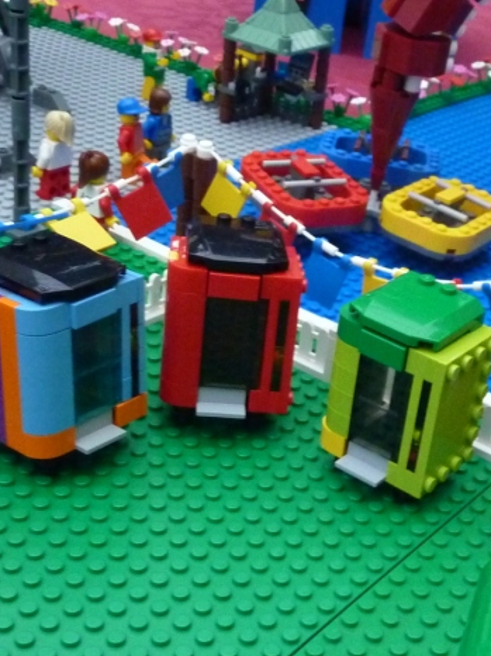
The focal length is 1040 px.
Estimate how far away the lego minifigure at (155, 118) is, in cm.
55.9
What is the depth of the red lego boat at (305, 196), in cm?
49.4
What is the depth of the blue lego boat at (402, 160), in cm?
56.1
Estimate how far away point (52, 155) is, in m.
0.498
